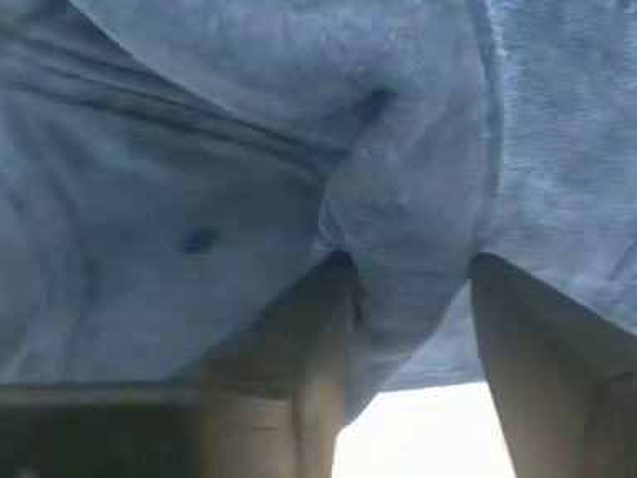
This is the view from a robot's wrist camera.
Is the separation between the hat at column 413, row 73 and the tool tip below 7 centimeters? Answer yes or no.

yes

